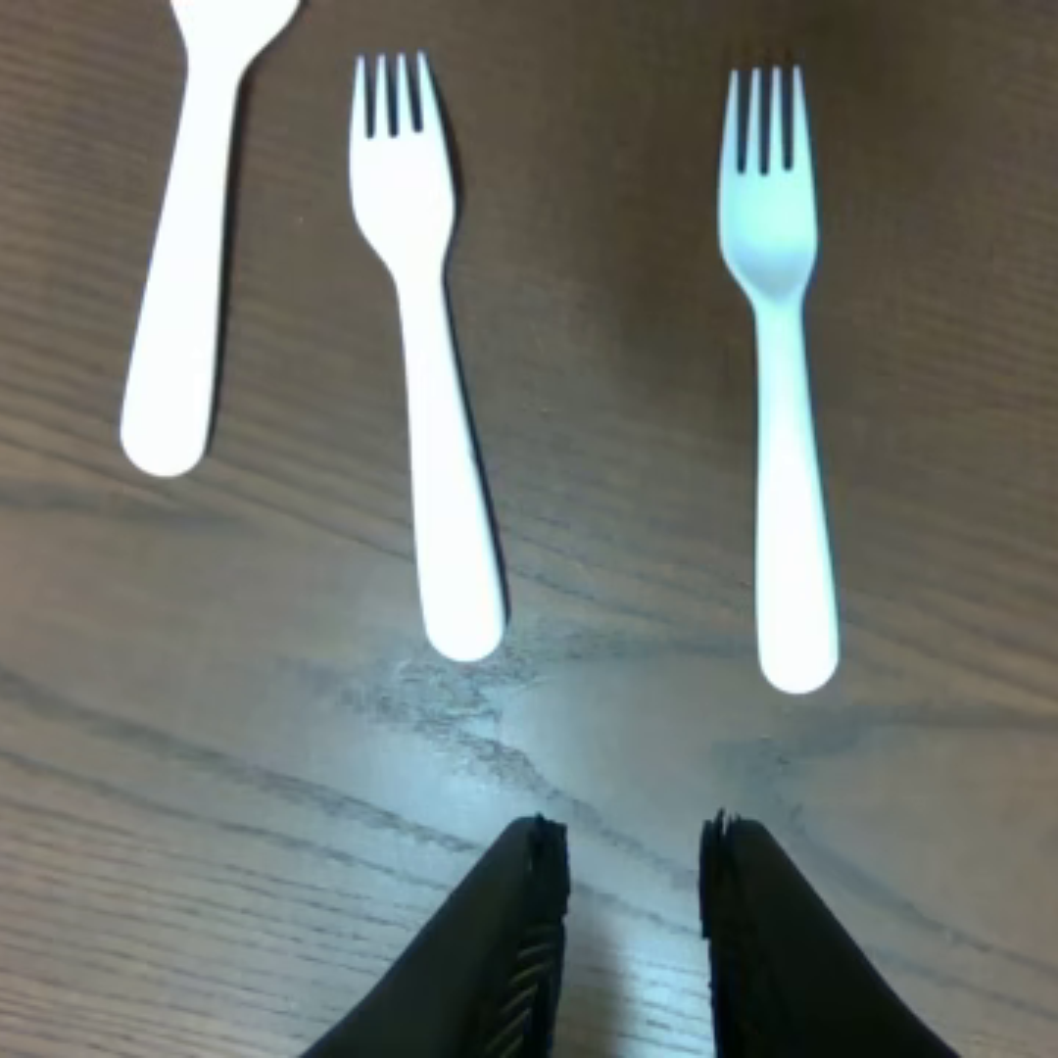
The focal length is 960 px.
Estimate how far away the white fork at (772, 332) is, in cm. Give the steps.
Real size: about 16.6 cm
Endpoints: (759, 69), (792, 691)
Size in the image = sqrt((792 - 759)^2 + (691 - 69)^2) = 623 px
Distance from the camera = focal length * real size / size in the image = 960 * 16.6 / 623 = 25.6 cm
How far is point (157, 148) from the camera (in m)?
0.246
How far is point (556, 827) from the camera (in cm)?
27.0
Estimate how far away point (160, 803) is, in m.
0.270
